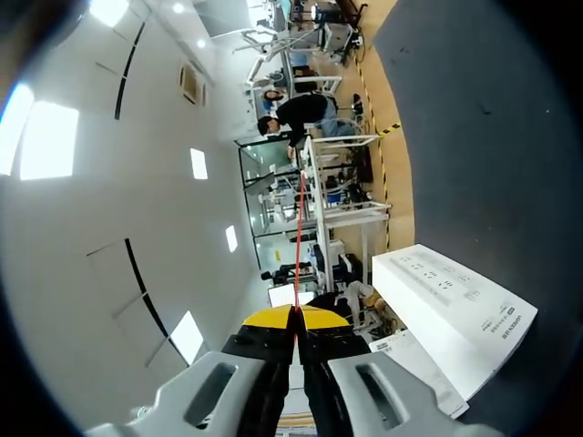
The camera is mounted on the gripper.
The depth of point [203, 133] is 3.45 m.
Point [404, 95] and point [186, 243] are 3.10 m apart.
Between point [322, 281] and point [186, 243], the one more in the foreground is point [322, 281].
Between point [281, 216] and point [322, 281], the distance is 1.50 m.
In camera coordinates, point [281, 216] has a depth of 3.13 m.
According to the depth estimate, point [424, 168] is 0.27 m from the camera.
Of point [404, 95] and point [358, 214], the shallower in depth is point [404, 95].
